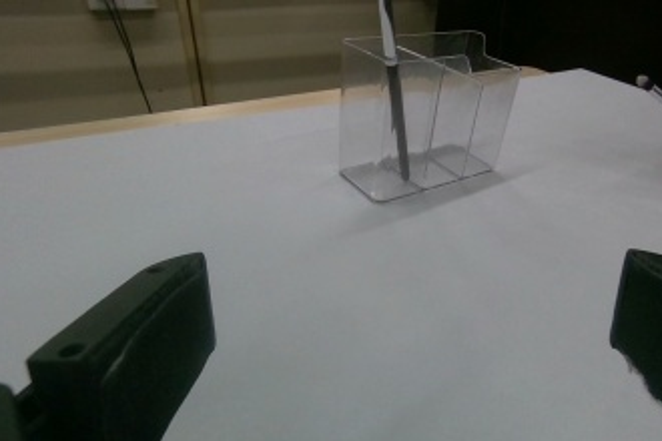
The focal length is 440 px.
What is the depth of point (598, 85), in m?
0.611
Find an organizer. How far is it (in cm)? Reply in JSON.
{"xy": [458, 85], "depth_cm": 29.4}
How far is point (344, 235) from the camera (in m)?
0.286
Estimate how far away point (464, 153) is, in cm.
33.8
